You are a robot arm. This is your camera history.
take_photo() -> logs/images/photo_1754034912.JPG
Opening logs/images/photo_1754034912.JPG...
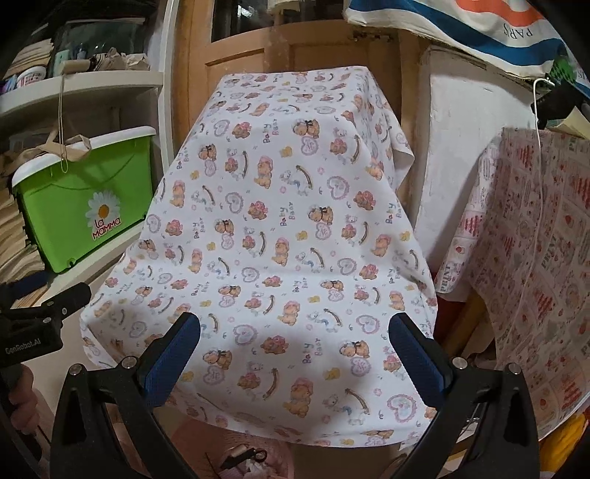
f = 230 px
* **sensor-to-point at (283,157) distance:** 31.4 cm
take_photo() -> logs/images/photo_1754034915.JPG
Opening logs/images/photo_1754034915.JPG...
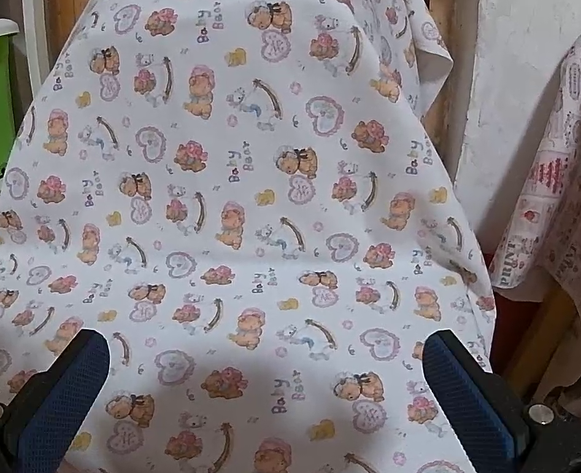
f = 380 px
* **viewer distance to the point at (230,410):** 24.2 cm
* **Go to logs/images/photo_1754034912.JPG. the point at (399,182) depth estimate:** 49.1 cm
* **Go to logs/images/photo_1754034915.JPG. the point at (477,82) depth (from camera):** 40.4 cm
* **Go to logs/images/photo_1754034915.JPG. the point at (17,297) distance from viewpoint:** 31.7 cm
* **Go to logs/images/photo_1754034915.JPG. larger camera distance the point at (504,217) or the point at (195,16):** the point at (504,217)
